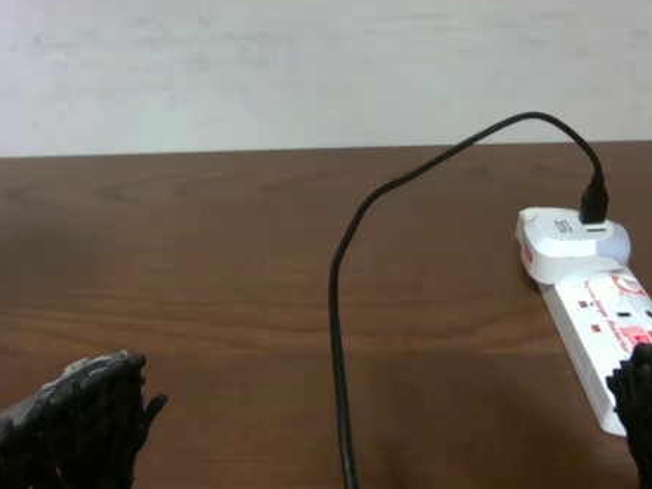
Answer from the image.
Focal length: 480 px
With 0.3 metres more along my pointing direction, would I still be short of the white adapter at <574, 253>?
No
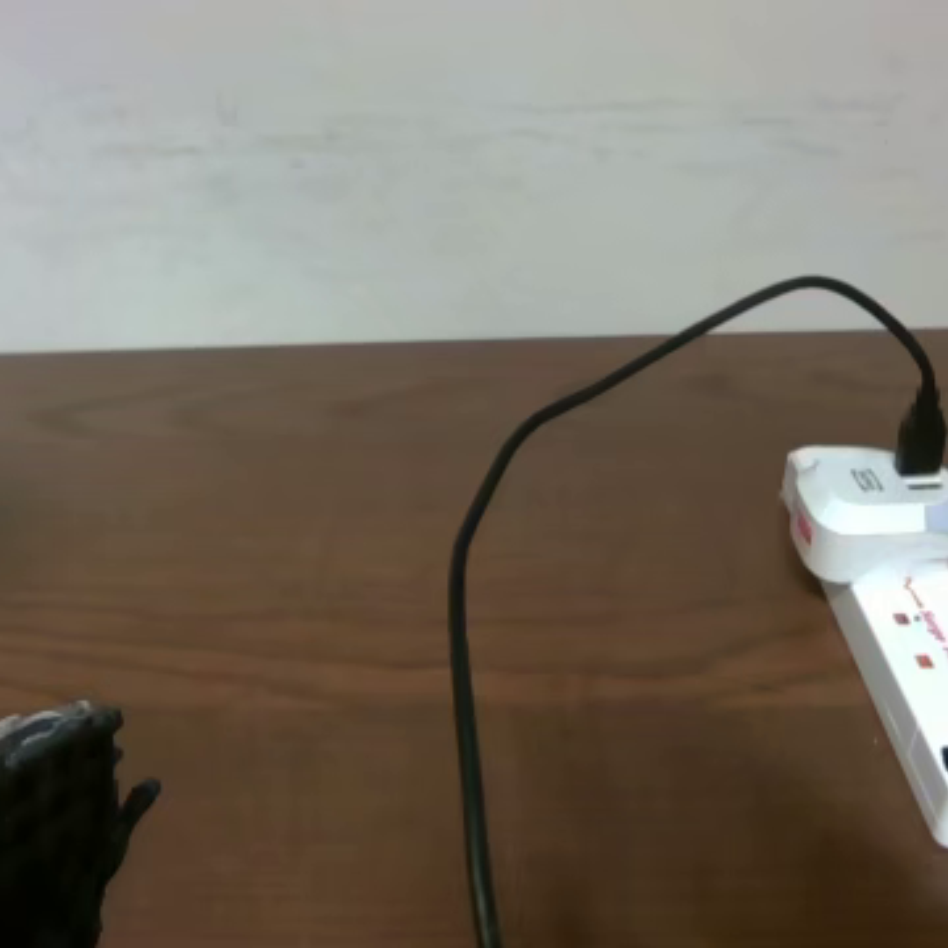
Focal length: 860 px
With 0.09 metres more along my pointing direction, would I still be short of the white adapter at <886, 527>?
Yes
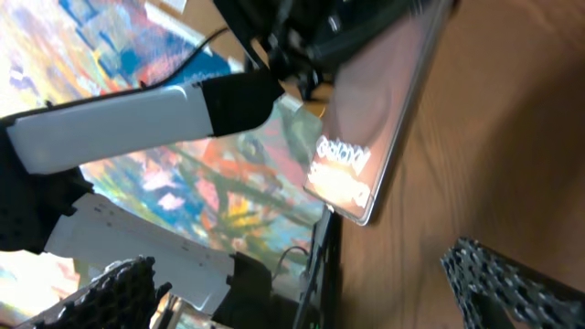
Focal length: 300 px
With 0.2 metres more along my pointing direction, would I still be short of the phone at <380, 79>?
No
